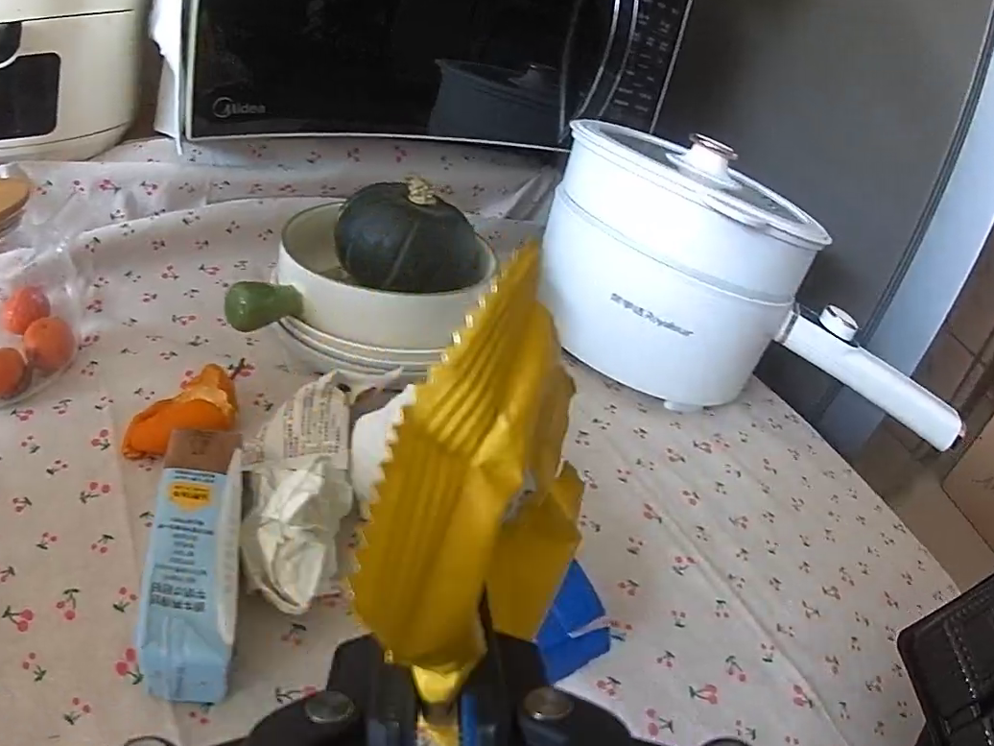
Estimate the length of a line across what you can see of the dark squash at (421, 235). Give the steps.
Physical size ≈ 9.1 cm
Edge pixels: (337, 252), (470, 226)
Size in the image = √((470 - 337)² + (252 - 226)²) = 136 px
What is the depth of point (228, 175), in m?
0.431
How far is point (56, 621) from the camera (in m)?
0.226
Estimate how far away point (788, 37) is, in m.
0.473
